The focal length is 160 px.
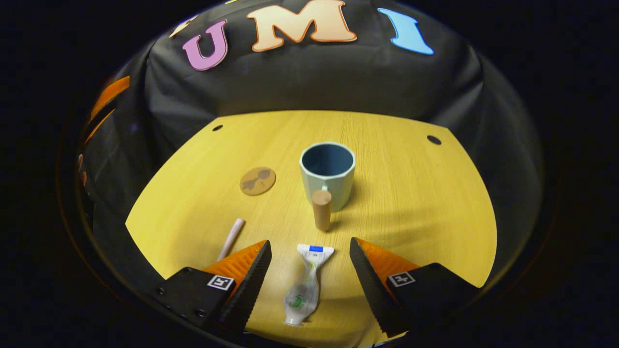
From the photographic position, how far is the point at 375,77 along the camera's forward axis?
1.281 ft

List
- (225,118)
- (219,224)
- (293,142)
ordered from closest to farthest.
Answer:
(219,224) → (293,142) → (225,118)

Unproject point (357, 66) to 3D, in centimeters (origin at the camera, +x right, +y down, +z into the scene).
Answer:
(16.0, -43.0, 37.6)

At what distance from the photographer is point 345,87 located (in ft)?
1.488

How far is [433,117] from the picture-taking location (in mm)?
428

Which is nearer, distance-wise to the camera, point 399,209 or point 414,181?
point 399,209

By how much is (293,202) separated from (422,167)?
0.310 metres

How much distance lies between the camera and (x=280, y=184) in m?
0.314

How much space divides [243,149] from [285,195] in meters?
0.243

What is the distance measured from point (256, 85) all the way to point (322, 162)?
20.72 inches

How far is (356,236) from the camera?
0.219 m

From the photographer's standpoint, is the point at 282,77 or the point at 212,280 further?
the point at 282,77

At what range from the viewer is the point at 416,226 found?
0.685ft

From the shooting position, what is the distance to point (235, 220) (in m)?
0.259

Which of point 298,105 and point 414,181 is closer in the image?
point 414,181

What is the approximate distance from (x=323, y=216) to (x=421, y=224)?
7.38 inches

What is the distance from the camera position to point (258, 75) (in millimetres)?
461

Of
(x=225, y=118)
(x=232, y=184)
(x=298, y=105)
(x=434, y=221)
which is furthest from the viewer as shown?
(x=225, y=118)

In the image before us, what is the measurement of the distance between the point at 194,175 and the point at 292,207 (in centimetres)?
33.3

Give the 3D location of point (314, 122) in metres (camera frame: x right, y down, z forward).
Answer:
(0.015, -0.217, 0.499)

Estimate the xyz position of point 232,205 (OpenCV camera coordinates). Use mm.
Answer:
(-158, 63, 285)

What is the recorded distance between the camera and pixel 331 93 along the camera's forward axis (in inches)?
19.20

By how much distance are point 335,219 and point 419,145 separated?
0.350 m
